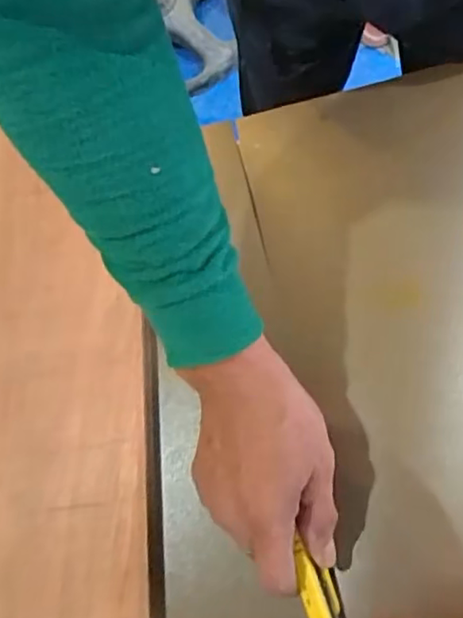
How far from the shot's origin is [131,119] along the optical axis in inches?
12.90

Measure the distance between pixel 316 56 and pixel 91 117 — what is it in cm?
47.5

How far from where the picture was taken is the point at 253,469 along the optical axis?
37.2cm

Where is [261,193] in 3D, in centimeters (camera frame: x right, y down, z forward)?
(3.4, -12.3, 61.3)

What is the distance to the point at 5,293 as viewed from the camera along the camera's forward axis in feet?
1.920

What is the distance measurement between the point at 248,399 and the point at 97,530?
0.198 metres

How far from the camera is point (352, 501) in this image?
438mm

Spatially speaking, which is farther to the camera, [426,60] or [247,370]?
[426,60]

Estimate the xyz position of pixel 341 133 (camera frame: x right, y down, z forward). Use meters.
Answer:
(0.119, -0.189, 0.612)

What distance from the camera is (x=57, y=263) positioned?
576 millimetres

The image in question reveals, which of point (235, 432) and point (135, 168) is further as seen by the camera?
point (235, 432)

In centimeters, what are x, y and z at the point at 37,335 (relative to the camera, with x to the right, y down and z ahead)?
(-17.0, 2.0, 56.2)

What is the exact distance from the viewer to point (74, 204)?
350 mm

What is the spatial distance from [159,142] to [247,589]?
346 mm

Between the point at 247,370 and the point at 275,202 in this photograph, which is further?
the point at 275,202

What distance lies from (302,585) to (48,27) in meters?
0.359

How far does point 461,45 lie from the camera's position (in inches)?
22.82

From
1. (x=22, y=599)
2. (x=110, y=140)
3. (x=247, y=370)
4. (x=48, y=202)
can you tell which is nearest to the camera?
(x=110, y=140)

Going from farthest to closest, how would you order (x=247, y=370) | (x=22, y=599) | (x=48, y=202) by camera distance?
(x=48, y=202), (x=22, y=599), (x=247, y=370)

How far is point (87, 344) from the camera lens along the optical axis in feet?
1.802

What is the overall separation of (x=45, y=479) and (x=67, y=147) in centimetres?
30.4

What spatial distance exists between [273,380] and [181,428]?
7.21 inches

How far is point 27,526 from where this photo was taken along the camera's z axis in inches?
20.12
